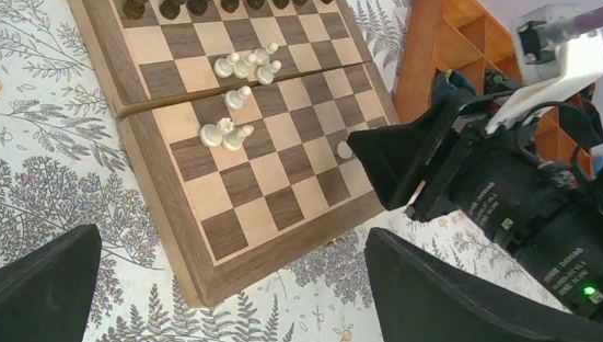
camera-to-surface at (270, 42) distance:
42.5 cm
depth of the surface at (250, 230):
35.2 cm
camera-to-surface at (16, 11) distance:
31.1 cm
